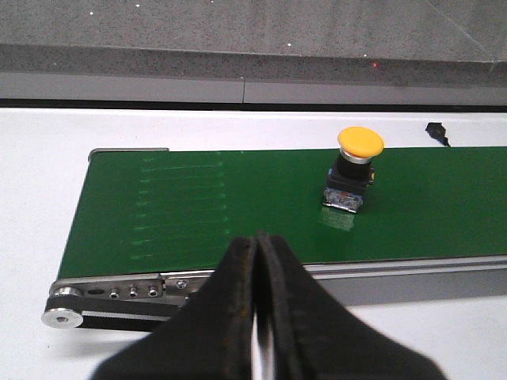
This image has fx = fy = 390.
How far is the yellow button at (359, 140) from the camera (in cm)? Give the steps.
Physical span ≈ 3.7 cm
Opposite edges: (339, 134), (383, 149)
Span in pixels = sqrt((383 - 339)^2 + (149 - 134)^2) = 46 px
Distance from the camera = focal length * physical span / span in pixels = 390 * 3.7 / 46 = 31.4 cm
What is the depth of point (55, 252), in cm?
38.7
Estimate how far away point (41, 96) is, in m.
0.558
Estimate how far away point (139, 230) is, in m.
0.332
